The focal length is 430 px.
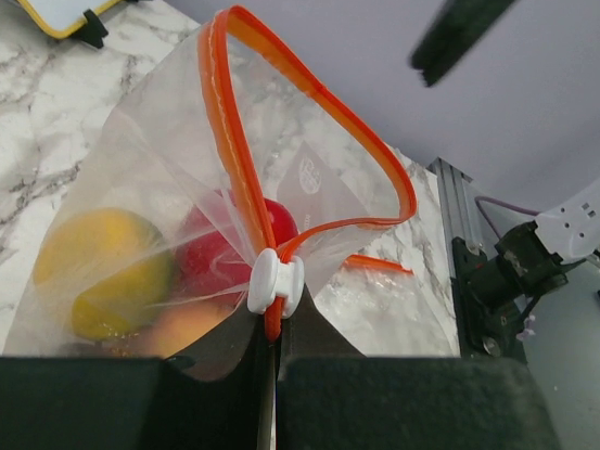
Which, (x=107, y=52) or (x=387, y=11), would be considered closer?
(x=107, y=52)

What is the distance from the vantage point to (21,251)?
323 millimetres

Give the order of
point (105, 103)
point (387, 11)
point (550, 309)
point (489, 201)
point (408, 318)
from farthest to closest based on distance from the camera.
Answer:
point (489, 201)
point (550, 309)
point (387, 11)
point (408, 318)
point (105, 103)

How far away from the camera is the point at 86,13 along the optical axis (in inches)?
18.44

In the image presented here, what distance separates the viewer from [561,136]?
0.752m

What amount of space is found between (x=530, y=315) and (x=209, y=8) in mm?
708

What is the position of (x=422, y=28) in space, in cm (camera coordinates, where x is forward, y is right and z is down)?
(66.2, 19.1, -30.6)

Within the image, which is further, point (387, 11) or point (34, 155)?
point (387, 11)

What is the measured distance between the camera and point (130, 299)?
22.7 centimetres

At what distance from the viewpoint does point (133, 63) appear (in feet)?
1.723

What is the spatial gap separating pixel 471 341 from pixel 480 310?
0.058m

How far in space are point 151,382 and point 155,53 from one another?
1.988ft

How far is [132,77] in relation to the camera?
0.509 m

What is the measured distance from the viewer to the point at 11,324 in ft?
0.954

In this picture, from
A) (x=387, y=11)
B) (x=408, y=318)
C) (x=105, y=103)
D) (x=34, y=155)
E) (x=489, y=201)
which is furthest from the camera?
(x=489, y=201)

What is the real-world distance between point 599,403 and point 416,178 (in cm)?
44.2

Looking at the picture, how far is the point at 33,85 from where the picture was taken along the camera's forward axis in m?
0.423

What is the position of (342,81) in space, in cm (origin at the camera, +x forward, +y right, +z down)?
(74.0, 7.3, -24.8)

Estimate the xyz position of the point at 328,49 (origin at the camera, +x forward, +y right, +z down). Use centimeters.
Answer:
(70.6, 4.7, -29.1)

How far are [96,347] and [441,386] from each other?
0.791ft

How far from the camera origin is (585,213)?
1.531 feet

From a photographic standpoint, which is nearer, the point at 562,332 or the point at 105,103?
the point at 105,103

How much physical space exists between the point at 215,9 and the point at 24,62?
0.344 metres
